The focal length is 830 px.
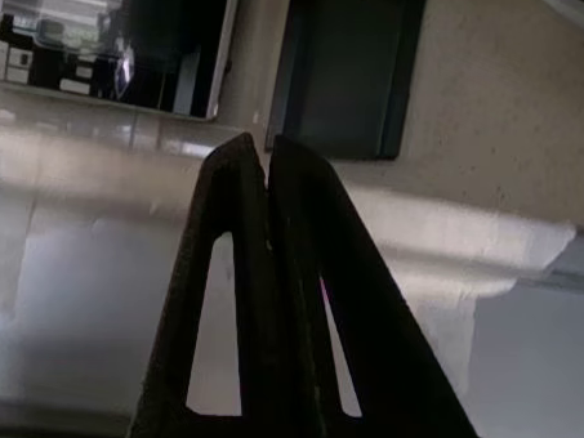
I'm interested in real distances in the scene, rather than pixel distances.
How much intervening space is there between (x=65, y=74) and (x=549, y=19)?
0.607m

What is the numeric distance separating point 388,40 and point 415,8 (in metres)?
0.030

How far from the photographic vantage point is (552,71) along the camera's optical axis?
1.533 ft

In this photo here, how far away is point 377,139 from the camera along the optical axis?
2.045 ft

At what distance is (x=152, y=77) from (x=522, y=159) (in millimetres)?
581

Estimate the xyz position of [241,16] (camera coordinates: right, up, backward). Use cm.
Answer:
(-6.2, 23.8, -97.4)

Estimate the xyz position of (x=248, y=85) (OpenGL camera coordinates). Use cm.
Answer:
(-5.2, 14.9, -92.9)

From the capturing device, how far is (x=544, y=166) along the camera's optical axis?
1.510ft

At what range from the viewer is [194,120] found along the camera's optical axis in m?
0.983

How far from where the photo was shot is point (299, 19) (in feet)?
2.589

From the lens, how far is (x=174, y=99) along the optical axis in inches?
38.34

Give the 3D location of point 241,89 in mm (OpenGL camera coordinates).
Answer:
(-61, 148, -946)

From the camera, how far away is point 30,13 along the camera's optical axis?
900 millimetres

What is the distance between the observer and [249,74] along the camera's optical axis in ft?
3.066

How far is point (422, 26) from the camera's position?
0.607 m
